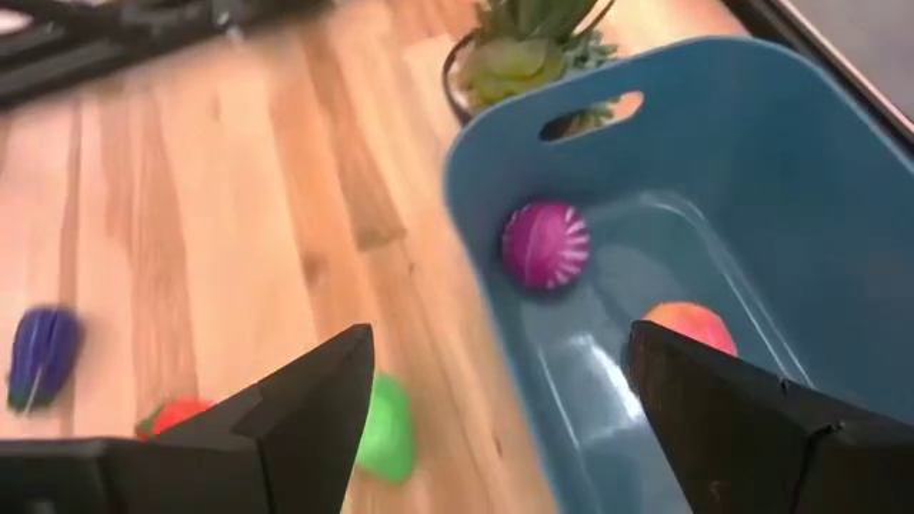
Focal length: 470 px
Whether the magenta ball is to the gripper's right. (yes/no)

yes

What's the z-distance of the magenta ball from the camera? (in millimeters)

272 mm

